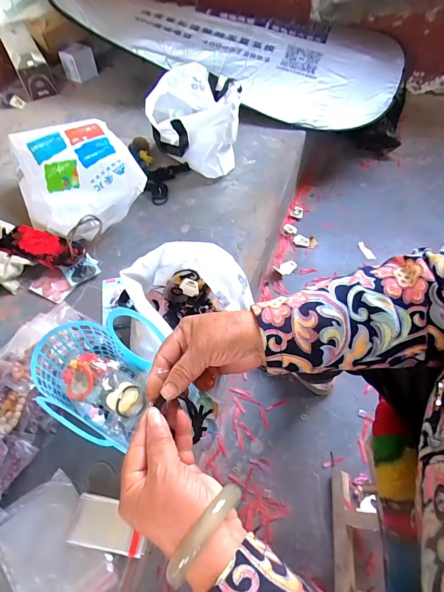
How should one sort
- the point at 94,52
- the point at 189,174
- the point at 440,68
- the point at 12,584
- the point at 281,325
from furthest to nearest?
the point at 440,68 > the point at 94,52 > the point at 189,174 > the point at 12,584 > the point at 281,325

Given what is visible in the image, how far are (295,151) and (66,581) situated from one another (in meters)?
1.17

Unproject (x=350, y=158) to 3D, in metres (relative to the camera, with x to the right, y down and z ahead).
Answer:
(0.524, -0.561, 1.351)

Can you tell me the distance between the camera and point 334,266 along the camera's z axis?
3.398 feet

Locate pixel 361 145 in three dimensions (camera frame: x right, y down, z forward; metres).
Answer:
(0.571, -0.618, 1.356)

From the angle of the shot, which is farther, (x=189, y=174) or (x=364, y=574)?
(x=189, y=174)

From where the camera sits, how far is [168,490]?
0.24 metres

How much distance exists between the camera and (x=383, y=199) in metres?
1.23

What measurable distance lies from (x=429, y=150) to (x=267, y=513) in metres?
1.50

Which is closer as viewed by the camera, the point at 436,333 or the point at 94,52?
the point at 436,333

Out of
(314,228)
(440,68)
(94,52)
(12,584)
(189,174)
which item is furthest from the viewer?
(440,68)

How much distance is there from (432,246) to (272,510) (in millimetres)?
951

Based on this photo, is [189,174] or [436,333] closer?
[436,333]

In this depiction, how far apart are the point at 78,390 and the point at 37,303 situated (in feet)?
1.04

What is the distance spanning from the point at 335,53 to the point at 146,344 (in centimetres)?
141.0

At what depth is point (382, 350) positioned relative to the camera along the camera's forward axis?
326 millimetres

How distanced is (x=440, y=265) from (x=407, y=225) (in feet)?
3.13

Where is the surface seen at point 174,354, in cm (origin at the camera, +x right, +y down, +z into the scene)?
(-4.6, 5.7, 32.0)

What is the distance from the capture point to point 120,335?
2.339 ft

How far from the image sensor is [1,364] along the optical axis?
56.1cm

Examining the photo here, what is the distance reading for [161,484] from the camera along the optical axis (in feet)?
0.79

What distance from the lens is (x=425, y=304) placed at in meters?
0.32

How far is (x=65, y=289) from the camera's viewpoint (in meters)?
0.77
